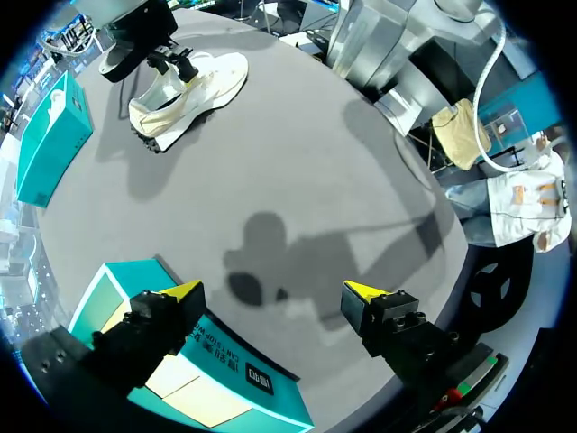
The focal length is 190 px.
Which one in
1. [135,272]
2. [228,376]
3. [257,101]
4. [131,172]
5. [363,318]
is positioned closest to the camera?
[363,318]

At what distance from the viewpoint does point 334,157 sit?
14.18 inches

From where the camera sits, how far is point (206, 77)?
0.260 meters

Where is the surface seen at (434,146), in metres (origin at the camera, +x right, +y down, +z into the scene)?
(1.331, -0.612, 1.202)

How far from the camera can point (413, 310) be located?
0.065 metres

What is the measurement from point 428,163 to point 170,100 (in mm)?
1772

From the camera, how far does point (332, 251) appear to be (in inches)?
13.09

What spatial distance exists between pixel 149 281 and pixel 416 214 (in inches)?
21.43

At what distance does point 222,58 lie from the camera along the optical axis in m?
0.274

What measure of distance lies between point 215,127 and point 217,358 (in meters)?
0.393

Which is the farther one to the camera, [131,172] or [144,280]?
[131,172]

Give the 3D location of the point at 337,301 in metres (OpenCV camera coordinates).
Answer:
(0.102, 0.159, 0.321)

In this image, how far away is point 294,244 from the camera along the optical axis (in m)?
0.324

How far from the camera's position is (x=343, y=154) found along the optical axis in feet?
1.198

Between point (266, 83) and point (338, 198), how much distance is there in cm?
31.0

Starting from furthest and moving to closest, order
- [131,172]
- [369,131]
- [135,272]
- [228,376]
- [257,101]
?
1. [369,131]
2. [257,101]
3. [131,172]
4. [135,272]
5. [228,376]

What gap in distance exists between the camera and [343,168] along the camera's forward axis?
0.360 m

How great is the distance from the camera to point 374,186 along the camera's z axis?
1.204 ft

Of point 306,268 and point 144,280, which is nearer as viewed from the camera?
point 144,280

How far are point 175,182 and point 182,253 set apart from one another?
0.417 ft

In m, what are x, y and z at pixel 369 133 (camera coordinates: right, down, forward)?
(0.204, -0.196, 0.387)

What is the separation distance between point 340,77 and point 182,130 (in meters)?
0.427

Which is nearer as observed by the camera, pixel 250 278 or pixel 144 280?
pixel 144 280
